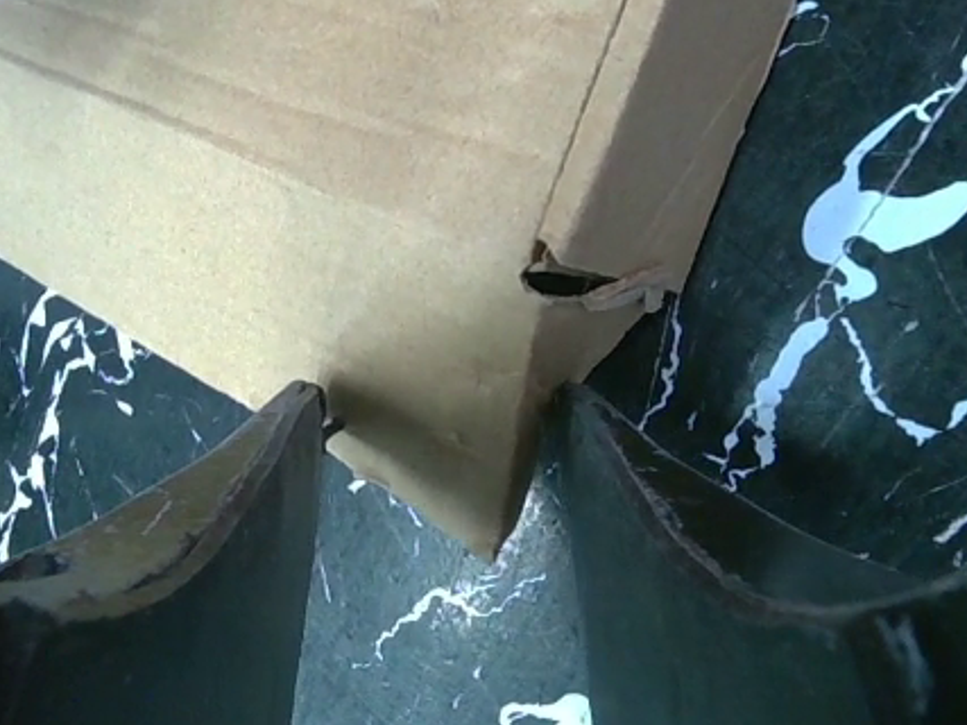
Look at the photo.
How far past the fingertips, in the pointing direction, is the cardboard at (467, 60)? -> 2.3 cm
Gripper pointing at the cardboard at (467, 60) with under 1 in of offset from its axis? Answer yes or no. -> no
